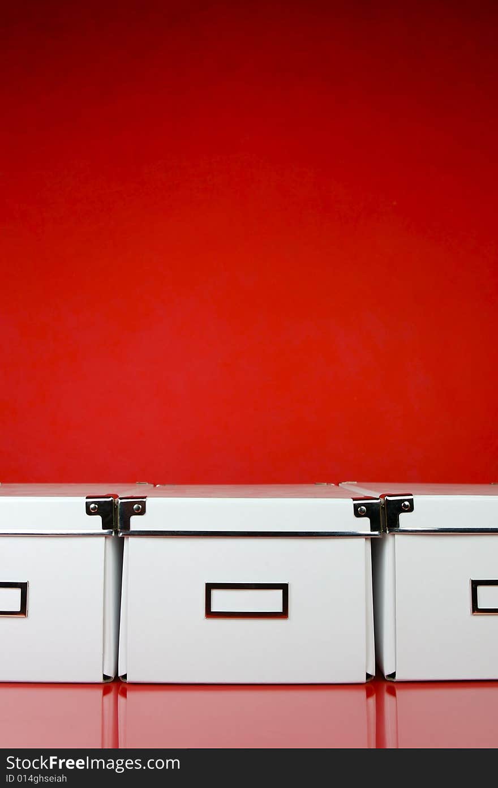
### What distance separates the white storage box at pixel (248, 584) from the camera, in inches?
31.2

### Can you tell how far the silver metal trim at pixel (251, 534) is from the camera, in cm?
79.5

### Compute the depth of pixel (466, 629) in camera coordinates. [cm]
78.9

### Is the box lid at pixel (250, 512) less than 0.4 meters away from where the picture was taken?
no

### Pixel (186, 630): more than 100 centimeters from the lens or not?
no

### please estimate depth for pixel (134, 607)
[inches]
31.0

